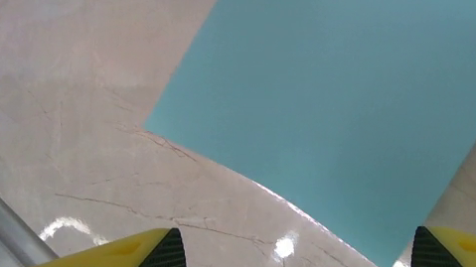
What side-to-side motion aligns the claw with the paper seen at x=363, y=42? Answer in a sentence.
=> Measured left/right from the fingertips, the paper seen at x=363, y=42 sits 25 mm right.
